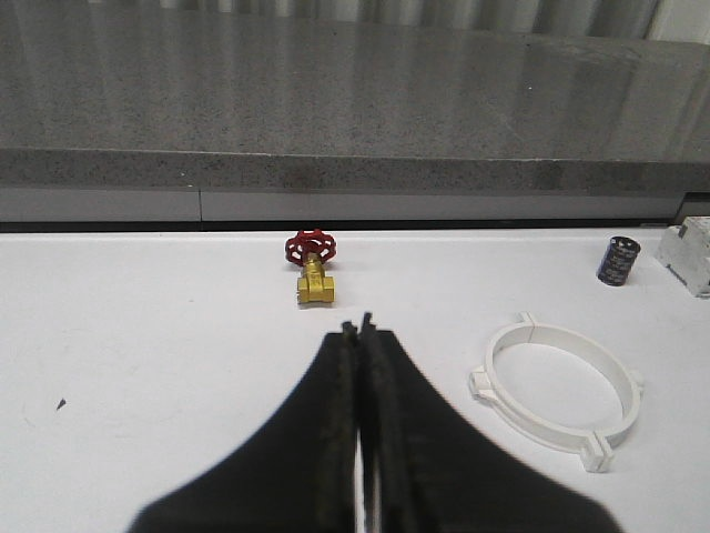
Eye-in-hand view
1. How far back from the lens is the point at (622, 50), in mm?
about 1137 mm
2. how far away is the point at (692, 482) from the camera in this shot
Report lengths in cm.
about 39.0 cm
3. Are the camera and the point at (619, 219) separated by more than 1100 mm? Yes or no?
no
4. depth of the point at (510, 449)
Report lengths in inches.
about 15.8 in
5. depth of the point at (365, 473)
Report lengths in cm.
about 10.5 cm
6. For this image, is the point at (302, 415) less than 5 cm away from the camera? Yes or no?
no
